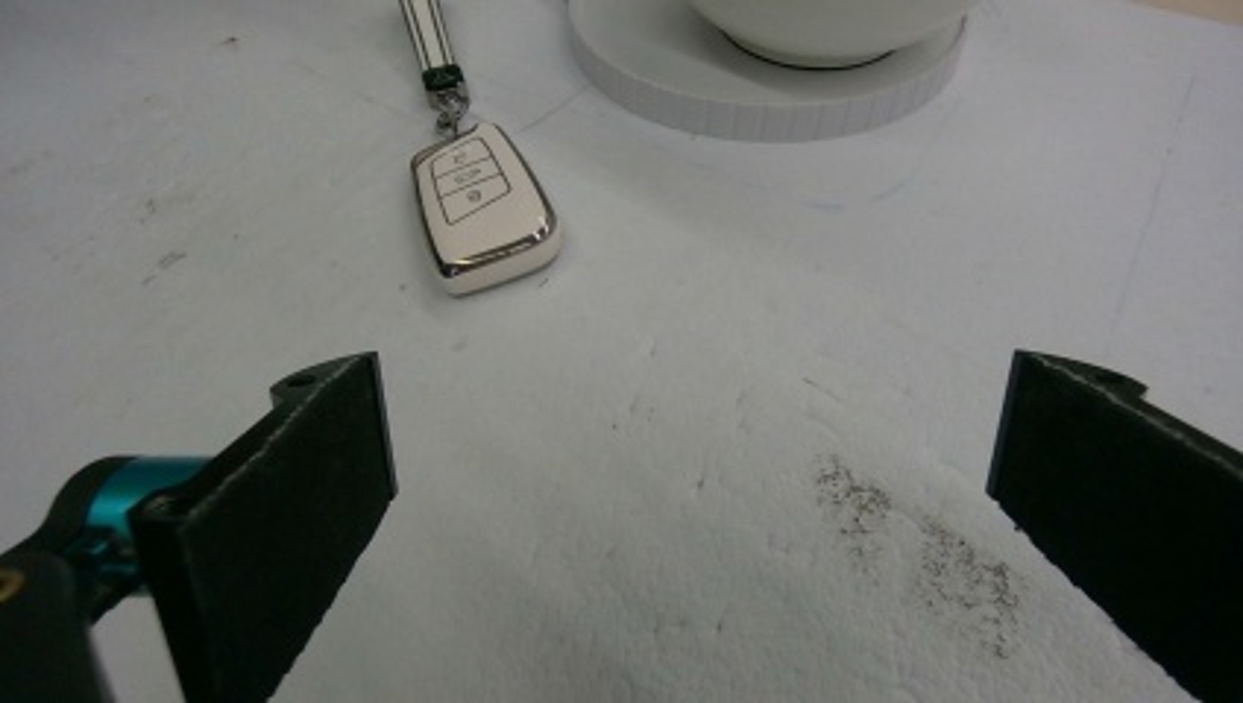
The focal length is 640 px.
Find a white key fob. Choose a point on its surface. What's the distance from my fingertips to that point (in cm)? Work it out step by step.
Where the fingertips would meet: at (671, 387), depth ≈ 11.2 cm
White key fob: at (491, 218), depth ≈ 19.3 cm
Forward = object depth − fingertip depth = 19.3 − 11.2 = 8.1 cm
Right of the fingertips ≈ -4.8 cm
Down from the fingertips ≈ -4.7 cm
Total distance = √(forward² + right² + down²) = √(8.1² + (-4.8)² + (-4.7)²) = 10.5 cm
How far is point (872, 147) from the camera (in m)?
0.230
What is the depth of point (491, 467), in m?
0.162
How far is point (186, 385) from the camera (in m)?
0.180
